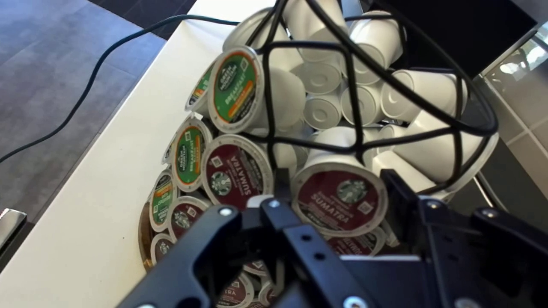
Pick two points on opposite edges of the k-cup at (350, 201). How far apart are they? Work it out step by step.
Physical span ≈ 4.9 cm
Opposite edges: (301, 169), (380, 221)
Span in the image = sqrt((380 - 301)^2 + (221 - 169)^2) = 95 px
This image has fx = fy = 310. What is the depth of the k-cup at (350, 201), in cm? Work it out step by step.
Depth = focal length * physical span / span in the image = 310 * 4.9 / 95 = 16.0 cm
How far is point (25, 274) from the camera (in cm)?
24.7
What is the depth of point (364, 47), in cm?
23.4
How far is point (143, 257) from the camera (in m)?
0.286
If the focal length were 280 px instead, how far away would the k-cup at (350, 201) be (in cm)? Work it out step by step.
Depth = focal length * physical span / span in the image = 280 * 4.9 / 95 = 14.4 cm
